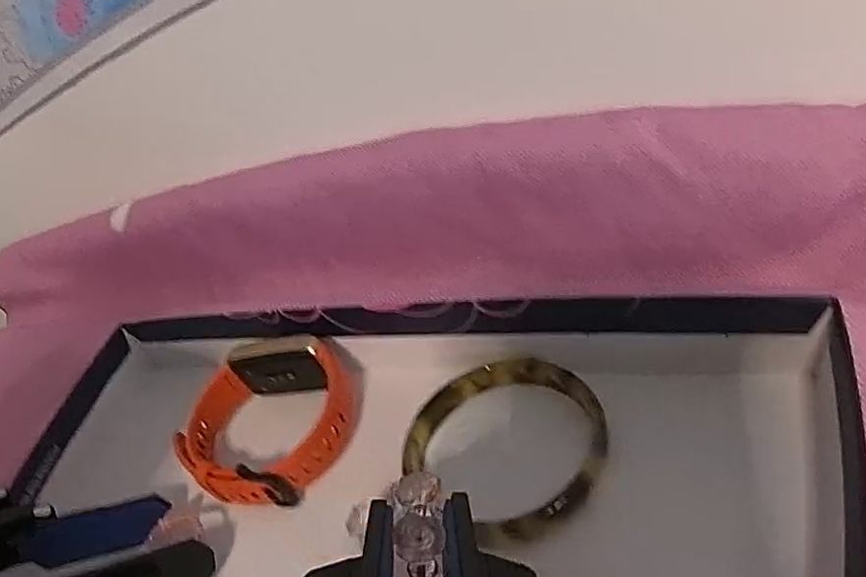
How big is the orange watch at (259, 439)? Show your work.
Real size ~ 6.6 cm
Edge pixels: (218, 499), (326, 344)
Apparent size = sqrt((326 - 218)**2 + (499 - 344)**2) = 189 px
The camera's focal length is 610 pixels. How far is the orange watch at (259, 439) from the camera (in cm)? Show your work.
Distance = focal length * real size / apparent size = 610 * 6.6 / 189 = 21.3 cm
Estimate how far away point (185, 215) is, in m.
0.332
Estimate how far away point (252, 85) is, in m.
0.268
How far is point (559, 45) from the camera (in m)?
0.202
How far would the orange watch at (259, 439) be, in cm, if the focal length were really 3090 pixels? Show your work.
Distance = focal length * real size / apparent size = 3090 * 6.6 / 189 = 107.9 cm
